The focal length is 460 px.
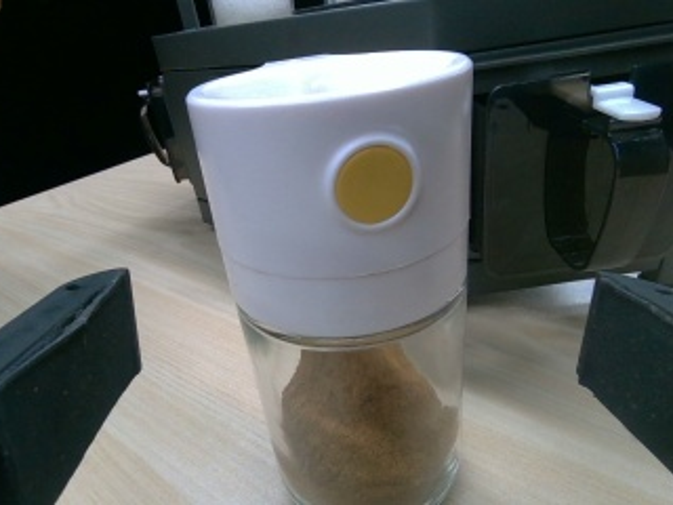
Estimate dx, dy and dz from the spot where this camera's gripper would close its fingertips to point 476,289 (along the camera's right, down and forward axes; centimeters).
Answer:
(6.3, 0.9, 10.6)

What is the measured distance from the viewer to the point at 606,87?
0.15 m

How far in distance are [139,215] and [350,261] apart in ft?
1.16

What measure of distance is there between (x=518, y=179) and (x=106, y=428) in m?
0.19

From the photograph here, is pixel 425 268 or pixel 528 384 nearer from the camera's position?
pixel 425 268

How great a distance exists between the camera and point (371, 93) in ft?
0.24

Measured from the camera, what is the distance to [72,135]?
2.517 ft

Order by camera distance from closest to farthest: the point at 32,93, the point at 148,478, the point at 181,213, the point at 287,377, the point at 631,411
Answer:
the point at 631,411 < the point at 287,377 < the point at 148,478 < the point at 181,213 < the point at 32,93

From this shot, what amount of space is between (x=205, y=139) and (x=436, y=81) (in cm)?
4.3

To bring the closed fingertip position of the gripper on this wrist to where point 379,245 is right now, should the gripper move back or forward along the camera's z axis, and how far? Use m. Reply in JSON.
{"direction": "back", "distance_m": 0.027}

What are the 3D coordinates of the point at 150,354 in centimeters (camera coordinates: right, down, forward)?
(-9.1, 5.0, 21.8)

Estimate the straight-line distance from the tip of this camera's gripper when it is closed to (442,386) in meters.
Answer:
0.03

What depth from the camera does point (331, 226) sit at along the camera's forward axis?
82 millimetres

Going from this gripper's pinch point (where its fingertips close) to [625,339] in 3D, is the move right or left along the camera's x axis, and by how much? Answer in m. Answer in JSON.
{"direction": "right", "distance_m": 0.047}

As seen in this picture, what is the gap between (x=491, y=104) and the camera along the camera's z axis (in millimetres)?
159

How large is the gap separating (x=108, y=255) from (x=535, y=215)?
0.935 ft

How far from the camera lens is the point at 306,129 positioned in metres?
0.07

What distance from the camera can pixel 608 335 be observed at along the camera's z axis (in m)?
0.09

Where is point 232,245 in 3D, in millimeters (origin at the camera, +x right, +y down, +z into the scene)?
(-22, -1, 93)

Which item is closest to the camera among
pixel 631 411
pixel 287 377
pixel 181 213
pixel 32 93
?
pixel 631 411

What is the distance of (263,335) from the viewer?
0.334 ft

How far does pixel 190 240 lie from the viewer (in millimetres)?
332

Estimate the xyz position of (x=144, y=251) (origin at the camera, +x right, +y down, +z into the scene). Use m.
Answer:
(-0.140, -0.001, 0.324)

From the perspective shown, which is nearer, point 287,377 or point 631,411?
point 631,411

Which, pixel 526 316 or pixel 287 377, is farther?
pixel 526 316

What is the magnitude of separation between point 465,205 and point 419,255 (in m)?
0.02

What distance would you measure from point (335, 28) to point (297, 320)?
0.14 meters
